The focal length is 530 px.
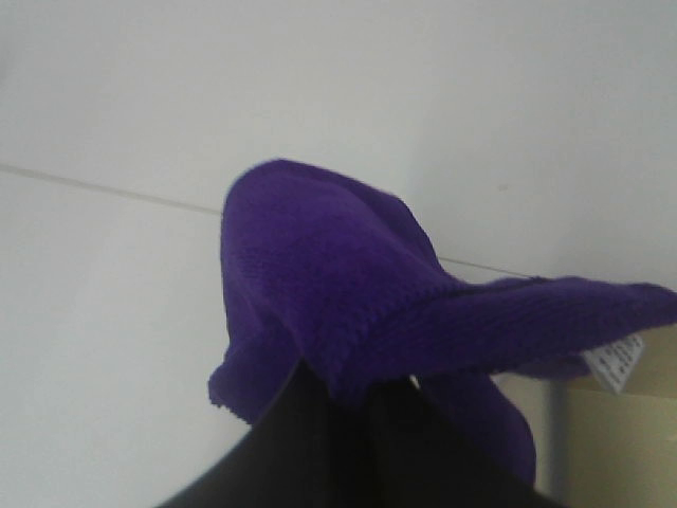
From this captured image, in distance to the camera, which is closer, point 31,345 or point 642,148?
point 31,345

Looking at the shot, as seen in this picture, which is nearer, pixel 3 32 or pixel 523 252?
pixel 523 252

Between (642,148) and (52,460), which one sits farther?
(642,148)

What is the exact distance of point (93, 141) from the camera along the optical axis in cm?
58.4

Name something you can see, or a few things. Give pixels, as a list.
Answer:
- purple folded towel [350, 287]

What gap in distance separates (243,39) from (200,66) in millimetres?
63

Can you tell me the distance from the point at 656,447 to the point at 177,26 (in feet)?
2.196

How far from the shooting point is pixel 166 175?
57.0 cm

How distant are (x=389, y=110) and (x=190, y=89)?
231 mm

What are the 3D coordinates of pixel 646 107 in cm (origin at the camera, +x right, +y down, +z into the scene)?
(35.9, -14.9, 62.2)

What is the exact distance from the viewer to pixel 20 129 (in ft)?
1.925

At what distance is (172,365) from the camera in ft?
1.629

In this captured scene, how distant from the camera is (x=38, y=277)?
525 mm

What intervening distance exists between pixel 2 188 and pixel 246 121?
10.38 inches

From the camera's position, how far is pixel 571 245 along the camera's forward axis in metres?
0.552

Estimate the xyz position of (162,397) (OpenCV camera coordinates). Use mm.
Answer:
(-161, 147, 486)

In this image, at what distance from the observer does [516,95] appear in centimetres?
62.5

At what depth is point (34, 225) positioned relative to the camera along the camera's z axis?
545 millimetres
